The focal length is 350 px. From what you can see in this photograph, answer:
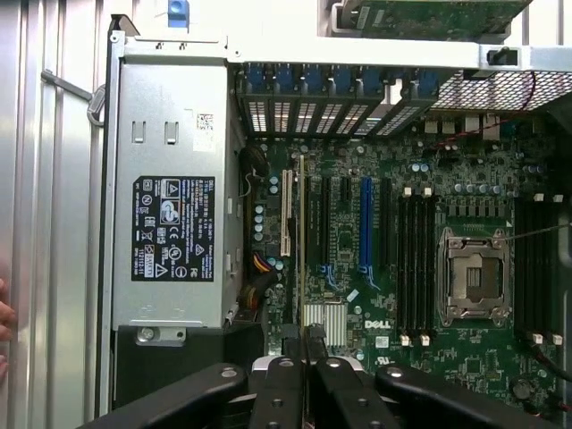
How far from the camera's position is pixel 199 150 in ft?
0.71

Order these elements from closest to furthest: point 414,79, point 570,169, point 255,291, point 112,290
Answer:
point 112,290 → point 414,79 → point 255,291 → point 570,169

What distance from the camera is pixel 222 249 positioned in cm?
21.7

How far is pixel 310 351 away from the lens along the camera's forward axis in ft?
0.40

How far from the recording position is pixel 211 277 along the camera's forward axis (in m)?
0.21

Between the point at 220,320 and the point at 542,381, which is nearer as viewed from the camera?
the point at 220,320

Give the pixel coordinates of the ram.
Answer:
(301, 232)

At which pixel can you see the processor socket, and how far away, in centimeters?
[471,272], 36.3 centimeters

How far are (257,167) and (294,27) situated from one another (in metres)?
0.19

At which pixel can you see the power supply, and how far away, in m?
(171, 232), 0.214 m

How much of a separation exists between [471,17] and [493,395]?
0.38 meters

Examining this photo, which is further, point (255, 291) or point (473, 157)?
point (473, 157)

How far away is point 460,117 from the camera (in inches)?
13.67

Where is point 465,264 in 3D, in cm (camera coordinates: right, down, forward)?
(18.6, 4.8, 36.2)

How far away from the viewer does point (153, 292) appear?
21.3cm

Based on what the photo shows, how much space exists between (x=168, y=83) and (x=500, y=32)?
0.34 m

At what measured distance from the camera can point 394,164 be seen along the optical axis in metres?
0.37

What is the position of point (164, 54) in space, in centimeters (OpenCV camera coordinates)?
(-7.3, -10.0, 21.3)

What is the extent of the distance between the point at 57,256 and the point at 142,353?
0.23 m

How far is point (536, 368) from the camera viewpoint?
0.36m
